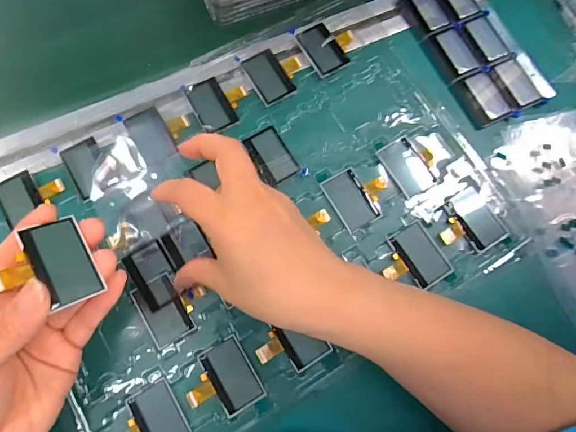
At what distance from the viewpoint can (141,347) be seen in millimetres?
282

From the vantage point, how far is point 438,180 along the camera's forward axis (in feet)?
1.148

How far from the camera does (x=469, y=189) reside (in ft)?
1.169

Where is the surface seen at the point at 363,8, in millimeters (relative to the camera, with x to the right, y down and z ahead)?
(66, -189, 379)

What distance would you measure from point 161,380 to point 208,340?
4.2cm

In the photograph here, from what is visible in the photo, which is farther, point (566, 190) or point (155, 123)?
point (566, 190)

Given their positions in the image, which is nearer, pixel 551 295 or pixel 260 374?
pixel 260 374

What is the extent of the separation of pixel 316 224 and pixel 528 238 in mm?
163

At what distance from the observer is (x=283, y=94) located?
1.134 ft

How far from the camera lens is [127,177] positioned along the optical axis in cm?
30.7

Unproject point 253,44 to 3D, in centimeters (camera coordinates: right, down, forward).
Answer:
(-3.2, -14.9, 35.0)

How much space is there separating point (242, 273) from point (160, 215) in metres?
0.105

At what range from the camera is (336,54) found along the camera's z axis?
362 millimetres

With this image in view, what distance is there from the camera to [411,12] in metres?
0.387

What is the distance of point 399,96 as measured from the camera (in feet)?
1.203

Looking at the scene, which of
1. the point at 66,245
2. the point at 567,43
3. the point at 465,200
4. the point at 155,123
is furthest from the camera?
the point at 567,43

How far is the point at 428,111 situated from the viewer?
360mm

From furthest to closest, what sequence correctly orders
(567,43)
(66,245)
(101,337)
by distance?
1. (567,43)
2. (101,337)
3. (66,245)

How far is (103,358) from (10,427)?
83mm

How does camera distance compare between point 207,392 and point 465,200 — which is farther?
point 465,200

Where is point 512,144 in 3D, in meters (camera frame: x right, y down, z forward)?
(0.185, -0.061, 0.373)

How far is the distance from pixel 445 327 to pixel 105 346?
223 mm

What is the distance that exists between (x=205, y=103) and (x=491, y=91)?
9.62 inches
